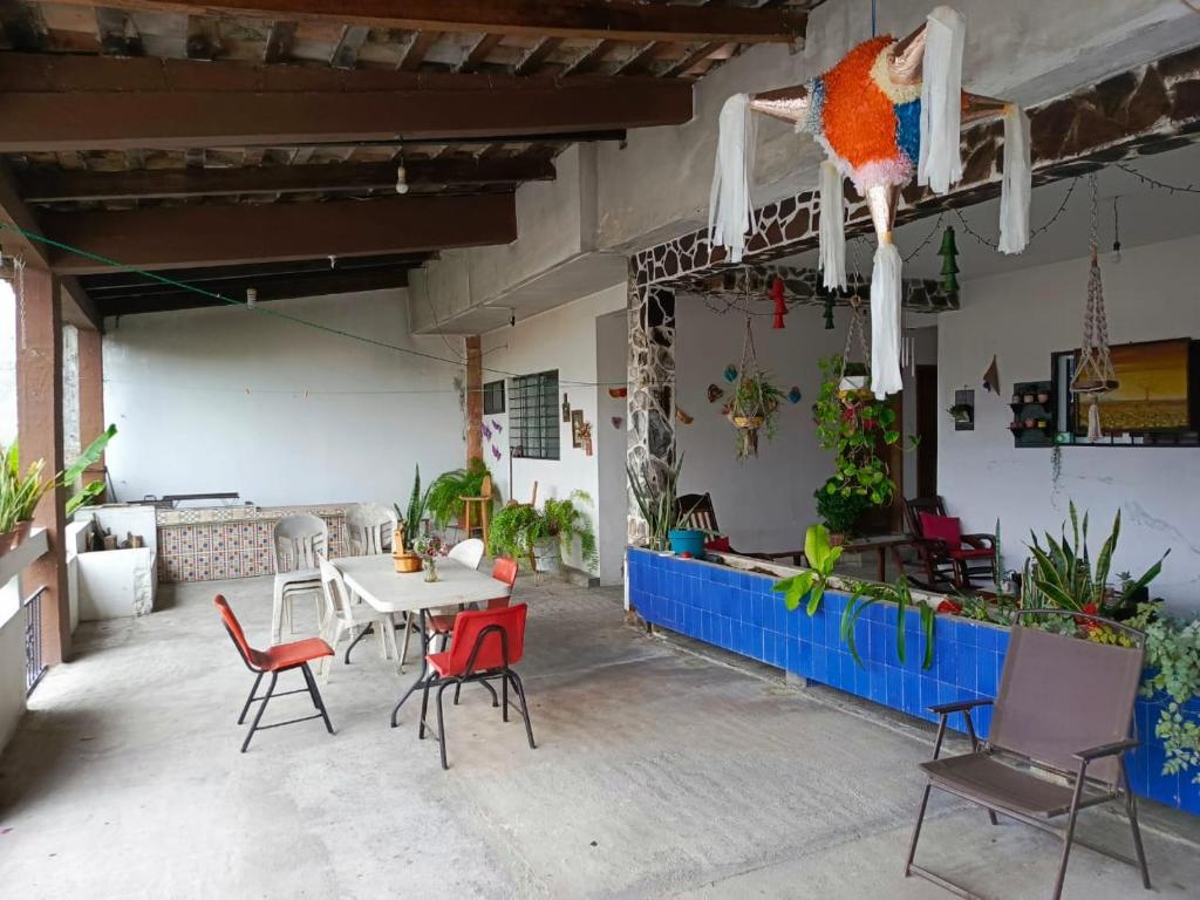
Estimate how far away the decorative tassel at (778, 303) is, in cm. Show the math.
Edge pixels: (776, 277), (780, 329)
True size ≈ 37.3 cm
Size in pixels = sqrt((780 - 776)^2 + (329 - 277)^2) = 52 px
Focal length ≈ 810 px
Depth = focal length * true size / size in pixels = 810 * 37.3 / 52 = 581.0 cm
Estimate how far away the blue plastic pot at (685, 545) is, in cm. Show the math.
Edge pixels: (669, 543), (705, 543)
True size ≈ 25.2 cm
Size in pixels = 705 - 669 = 36 px
Depth = focal length * true size / size in pixels = 810 * 25.2 / 36 = 567.0 cm
